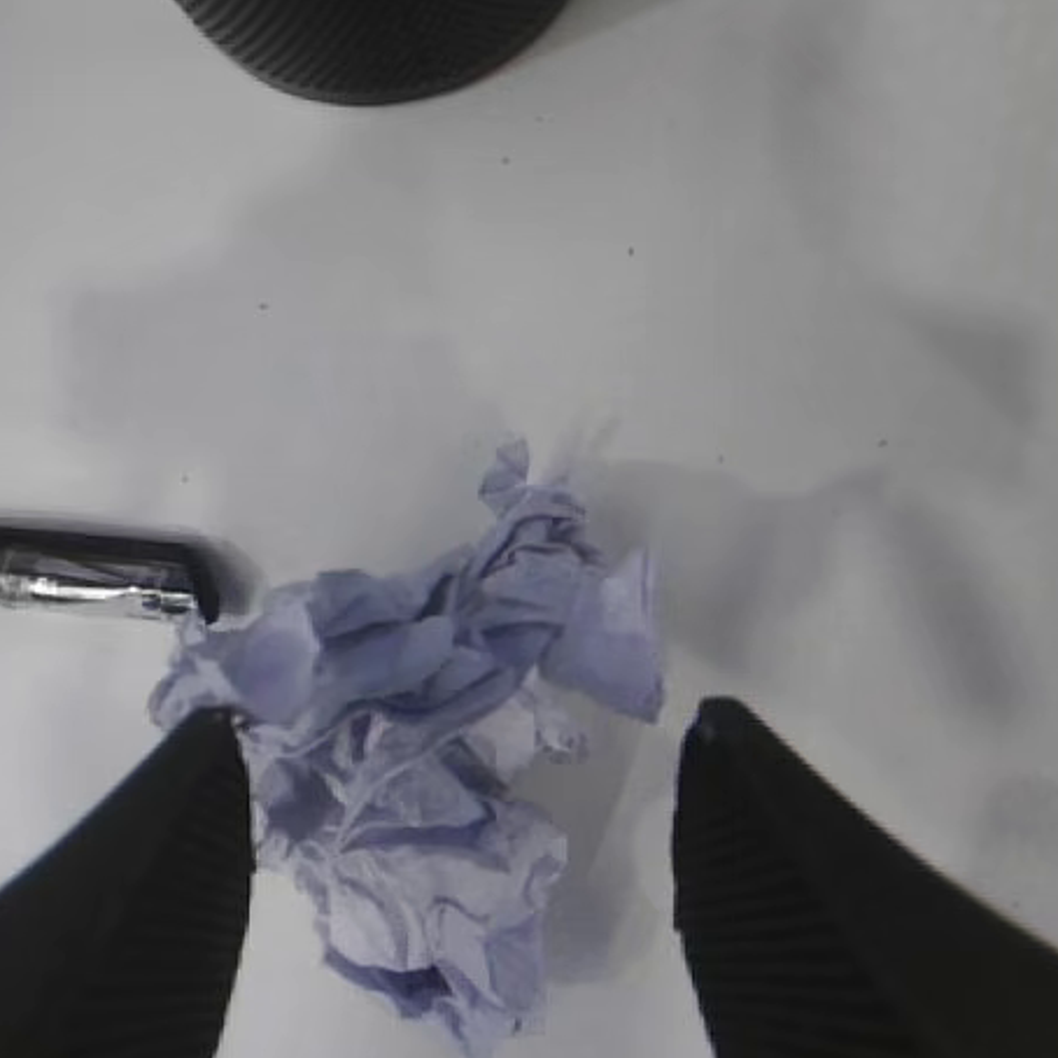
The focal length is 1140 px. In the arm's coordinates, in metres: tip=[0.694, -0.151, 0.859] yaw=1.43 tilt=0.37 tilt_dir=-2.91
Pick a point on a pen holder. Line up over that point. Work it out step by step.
Pen holder: at (332, 40)
Where the gripper would land: (471, 688)
Error right in the image ≈ -0.021 m
Error up in the image ≈ 0.085 m
Image right, in the arm's axes = (cos(yaw), sin(yaw)) = (cos(1.43), sin(1.43)) = (0.140, 0.990)
Image up, in the arm's axes = (-sin(yaw), cos(yaw)) = (-0.990, 0.140)
Move = error right · image right + error up · image up = -0.021 · (0.140, 0.990) + 0.085 · (-0.990, 0.140) = (-0.087, -0.009) m
New position = tip + move = (0.694, -0.151) + (-0.087, -0.009) = (0.607, -0.160) m
Distance to move = √((-0.087)² + (-0.009)²) = 0.087 m
Lined up already (within 0.02 m)? 0.087 ≥ 0.02, so no
